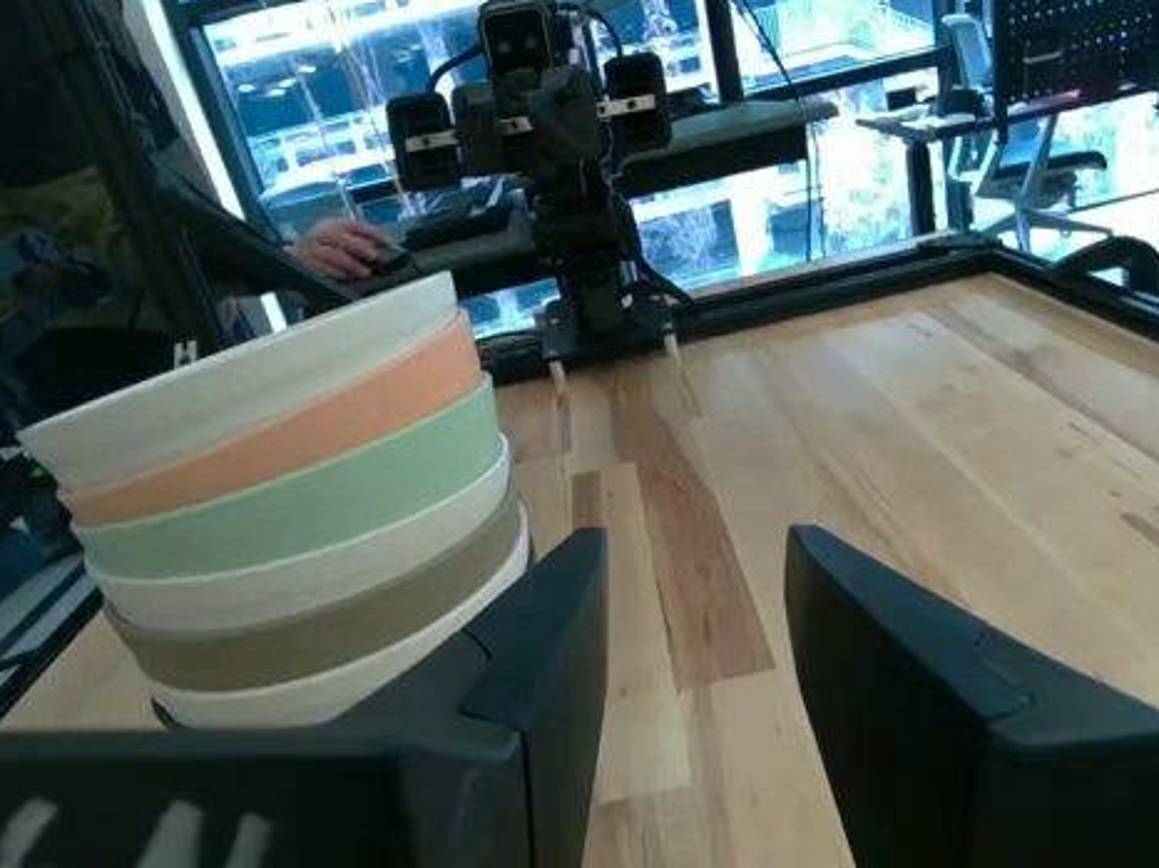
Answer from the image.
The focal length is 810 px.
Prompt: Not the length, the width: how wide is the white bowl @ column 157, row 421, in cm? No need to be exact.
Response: 2 centimetres.

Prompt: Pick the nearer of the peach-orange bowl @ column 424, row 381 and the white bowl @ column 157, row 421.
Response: The white bowl.

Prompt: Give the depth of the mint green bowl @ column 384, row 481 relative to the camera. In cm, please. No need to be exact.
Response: 25 centimetres.

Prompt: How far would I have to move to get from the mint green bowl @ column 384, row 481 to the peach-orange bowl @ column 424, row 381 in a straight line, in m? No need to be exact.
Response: 0.03 metres.

